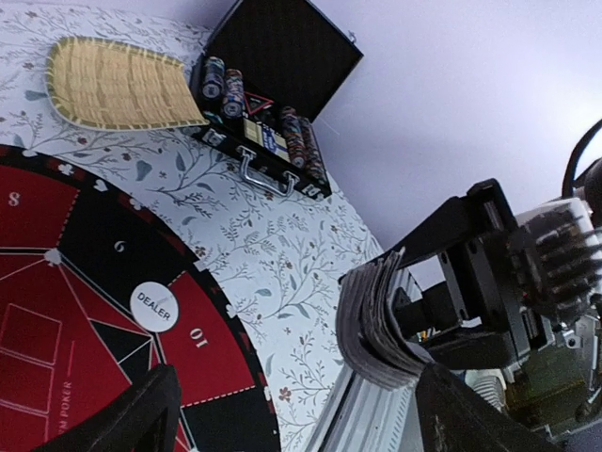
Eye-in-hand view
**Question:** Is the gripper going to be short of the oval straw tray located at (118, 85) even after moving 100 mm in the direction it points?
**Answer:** yes

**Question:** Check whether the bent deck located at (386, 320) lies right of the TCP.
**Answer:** yes

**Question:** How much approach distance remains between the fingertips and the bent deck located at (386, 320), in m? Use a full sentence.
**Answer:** To be level with the bent deck located at (386, 320), the gripper must still advance 0.023 m.

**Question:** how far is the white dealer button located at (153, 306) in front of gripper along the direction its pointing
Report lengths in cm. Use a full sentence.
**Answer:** The forward distance from the fingertips along the tool axis to the white dealer button located at (153, 306) is 13.9 cm.

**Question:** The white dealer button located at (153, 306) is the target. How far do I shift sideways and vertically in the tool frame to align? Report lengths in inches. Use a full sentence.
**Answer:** In the tool frame, pointing the fingers straight at the white dealer button located at (153, 306) calls for a shift of 5.1 in left and 3.6 in down.

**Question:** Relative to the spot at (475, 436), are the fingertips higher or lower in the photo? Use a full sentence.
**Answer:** The fingertips are higher in the photo.

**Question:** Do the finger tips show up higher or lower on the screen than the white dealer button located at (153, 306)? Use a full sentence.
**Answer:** In the picture, the finger tips appear lower than the white dealer button located at (153, 306).

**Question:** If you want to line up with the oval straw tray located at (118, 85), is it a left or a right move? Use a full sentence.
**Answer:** The lateral correction needed for the oval straw tray located at (118, 85) is to the left.

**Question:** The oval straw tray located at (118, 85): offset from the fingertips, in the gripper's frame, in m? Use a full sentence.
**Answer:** The TCP reaches the oval straw tray located at (118, 85) after a tool-frame translation of 0.232 m left, 0.098 m up and 0.319 m forward.

